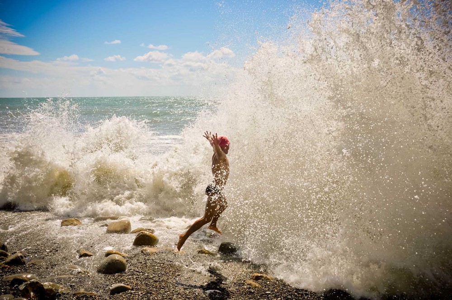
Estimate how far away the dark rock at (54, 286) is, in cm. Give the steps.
Endpoints: (42, 283), (69, 291)
True size: about 33.9 cm
Apparent size = sqrt((69 - 42)^2 + (291 - 283)^2) = 28 px
Focal length: about 260 px
Distance = focal length * true size / apparent size = 260 * 33.9 / 28 = 314.8 cm
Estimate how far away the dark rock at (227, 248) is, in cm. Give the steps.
Endpoints: (218, 248), (237, 248)
True size: about 31.8 cm
Apparent size = 237 - 218 = 19 px
Distance = focal length * true size / apparent size = 260 * 31.8 / 19 = 435.2 cm
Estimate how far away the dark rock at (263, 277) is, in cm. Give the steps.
Endpoints: (251, 277), (273, 277)
True size: about 29.5 cm
Apparent size = 273 - 251 = 22 px
Distance = focal length * true size / apparent size = 260 * 29.5 / 22 = 348.6 cm
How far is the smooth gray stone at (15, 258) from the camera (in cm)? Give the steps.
Endpoints: (3, 263), (25, 260)
True size: about 30.1 cm
Apparent size = sqrt((25 - 3)^2 + (263 - 260)^2) = 22 px
Distance = focal length * true size / apparent size = 260 * 30.1 / 22 = 355.7 cm
